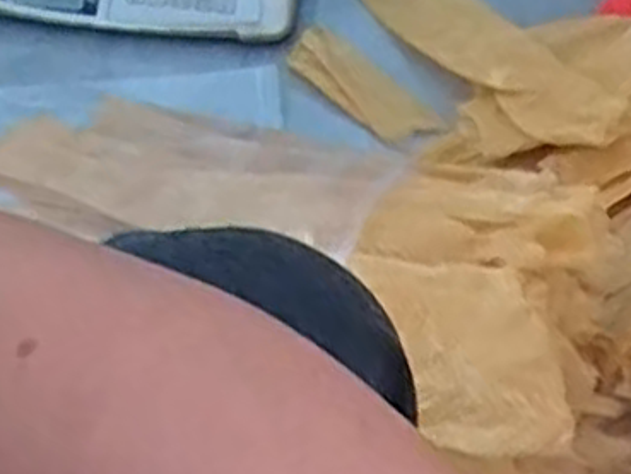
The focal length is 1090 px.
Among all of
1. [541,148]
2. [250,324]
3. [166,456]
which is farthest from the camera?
[541,148]

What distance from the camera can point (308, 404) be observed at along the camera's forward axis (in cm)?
28.0

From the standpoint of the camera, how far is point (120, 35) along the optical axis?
101.2cm

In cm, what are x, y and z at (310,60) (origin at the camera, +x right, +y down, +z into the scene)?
(-0.5, -15.9, 97.7)

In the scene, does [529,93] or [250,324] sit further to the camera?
[529,93]

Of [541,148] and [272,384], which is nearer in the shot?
[272,384]

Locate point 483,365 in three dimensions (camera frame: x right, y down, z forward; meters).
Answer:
(0.087, 0.066, 0.573)

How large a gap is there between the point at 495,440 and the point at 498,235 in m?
0.153

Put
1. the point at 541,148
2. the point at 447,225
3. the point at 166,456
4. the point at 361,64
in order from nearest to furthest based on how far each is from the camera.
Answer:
the point at 166,456, the point at 447,225, the point at 541,148, the point at 361,64

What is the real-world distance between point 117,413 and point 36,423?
20 mm

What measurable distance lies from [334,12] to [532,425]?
643 millimetres

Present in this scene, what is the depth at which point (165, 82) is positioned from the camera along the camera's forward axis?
990 mm

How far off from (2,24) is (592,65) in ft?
1.801

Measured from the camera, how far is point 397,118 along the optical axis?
99.1cm

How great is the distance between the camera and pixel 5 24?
103.2 cm

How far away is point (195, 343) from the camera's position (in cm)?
28.0

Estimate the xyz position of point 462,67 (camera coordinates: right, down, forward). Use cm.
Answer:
(12.8, -14.8, 94.5)

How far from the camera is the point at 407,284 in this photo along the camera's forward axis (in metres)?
0.633

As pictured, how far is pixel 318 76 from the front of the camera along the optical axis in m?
0.984

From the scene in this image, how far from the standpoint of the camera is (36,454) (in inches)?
10.60

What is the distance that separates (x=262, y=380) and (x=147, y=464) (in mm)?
35

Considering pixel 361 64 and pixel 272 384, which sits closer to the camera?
pixel 272 384

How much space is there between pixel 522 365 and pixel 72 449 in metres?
0.341
